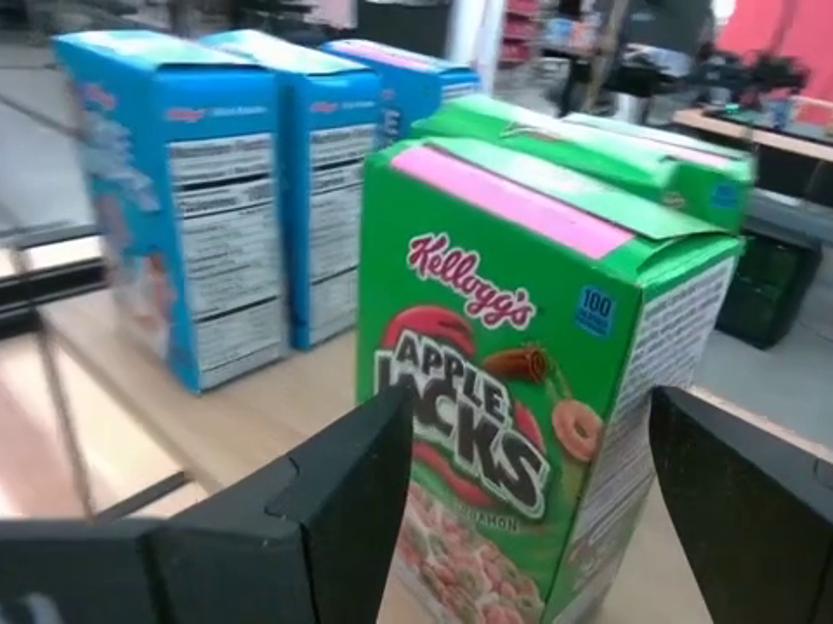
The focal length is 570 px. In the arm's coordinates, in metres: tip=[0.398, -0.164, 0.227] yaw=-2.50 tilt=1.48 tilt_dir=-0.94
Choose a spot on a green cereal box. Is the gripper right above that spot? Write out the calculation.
Green cereal box: pixel (542, 285)
Going straight down, the gripper lands at: (536, 412)
Offset right in the picture ≈ -0.002 m
Offset up in the picture ≈ 0.006 m
Picture right, in the arm's axes = (cos(yaw), sin(yaw)) = (cos(-2.50), sin(-2.50)) = (-0.801, -0.598)
Picture up, in the arm's axes = (-sin(yaw), cos(yaw)) = (0.598, -0.801)
Move = offset right × picture right + offset up × picture up = -0.002 × (-0.801, -0.598) + 0.006 × (0.598, -0.801) = (0.005, -0.004) m
New position = tip + move = (0.398, -0.164) + (0.005, -0.004) = (0.403, -0.168) m
Distance to move = √(0.005² + (-0.004)²) = 0.006 m
Lined up (within 0.02 m)? 0.006 < 0.02, so yes
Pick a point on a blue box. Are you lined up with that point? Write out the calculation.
Blue box: pixel (172, 101)
Going straight down, the gripper lands at: (536, 412)
Offset right in the picture ≈ -0.112 m
Offset up in the picture ≈ 0.097 m
Picture right, in the arm's axes = (cos(yaw), sin(yaw)) = (cos(-2.50), sin(-2.50)) = (-0.801, -0.598)
Picture up, in the arm's axes = (-sin(yaw), cos(yaw)) = (0.598, -0.801)
Move = offset right × picture right + offset up × picture up = -0.112 × (-0.801, -0.598) + 0.097 × (0.598, -0.801) = (0.148, -0.011) m
New position = tip + move = (0.398, -0.164) + (0.148, -0.011) = (0.546, -0.175) m
Distance to move = √(0.148² + (-0.011)²) = 0.148 m
Lined up (within 0.02 m)? 0.148 ≥ 0.02, so no
